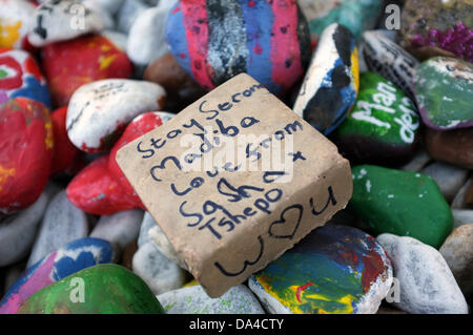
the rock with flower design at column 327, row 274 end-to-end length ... 7.4 cm
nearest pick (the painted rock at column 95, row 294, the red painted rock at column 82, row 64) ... the painted rock
